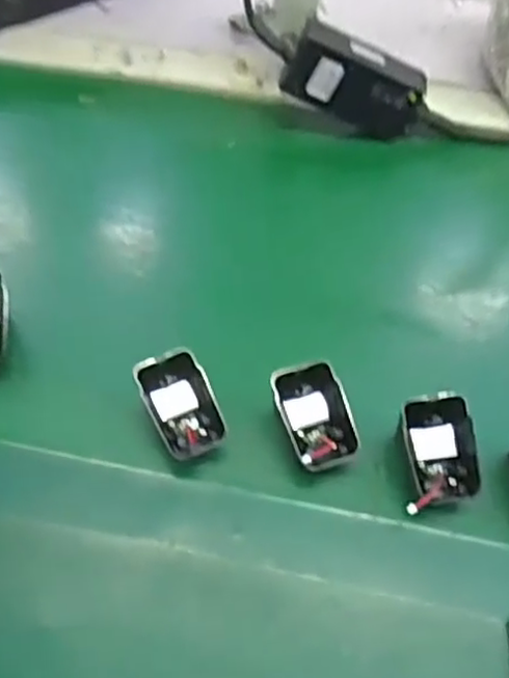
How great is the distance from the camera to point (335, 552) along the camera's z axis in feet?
1.386

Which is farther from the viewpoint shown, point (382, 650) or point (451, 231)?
point (451, 231)

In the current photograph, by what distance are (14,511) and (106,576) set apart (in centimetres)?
7.5

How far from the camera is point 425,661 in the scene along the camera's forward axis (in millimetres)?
396

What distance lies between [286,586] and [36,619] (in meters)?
0.157

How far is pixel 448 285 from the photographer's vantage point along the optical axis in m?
0.763

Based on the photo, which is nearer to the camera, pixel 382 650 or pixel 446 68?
pixel 382 650

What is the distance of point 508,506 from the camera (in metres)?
0.471

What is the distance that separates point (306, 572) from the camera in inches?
16.39

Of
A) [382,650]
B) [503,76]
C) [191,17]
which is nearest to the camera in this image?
[382,650]

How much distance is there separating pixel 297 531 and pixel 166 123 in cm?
43.0

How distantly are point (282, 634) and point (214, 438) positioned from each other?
0.137 meters

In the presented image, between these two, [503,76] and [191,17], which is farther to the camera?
[191,17]

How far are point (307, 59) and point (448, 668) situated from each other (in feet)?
1.597

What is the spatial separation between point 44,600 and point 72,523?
0.171 ft

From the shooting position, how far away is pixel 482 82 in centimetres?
73.4

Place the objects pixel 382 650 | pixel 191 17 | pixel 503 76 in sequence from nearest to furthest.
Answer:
1. pixel 382 650
2. pixel 503 76
3. pixel 191 17

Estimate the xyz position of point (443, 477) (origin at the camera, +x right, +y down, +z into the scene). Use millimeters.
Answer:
(122, 93, 458)

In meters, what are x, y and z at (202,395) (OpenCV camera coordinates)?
(-0.037, 0.041, 0.472)

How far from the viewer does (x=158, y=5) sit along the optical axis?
2.628 ft

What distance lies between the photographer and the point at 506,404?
73.2cm

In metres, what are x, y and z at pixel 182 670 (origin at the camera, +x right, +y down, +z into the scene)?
(-0.043, 0.203, 0.388)

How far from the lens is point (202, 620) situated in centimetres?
40.2
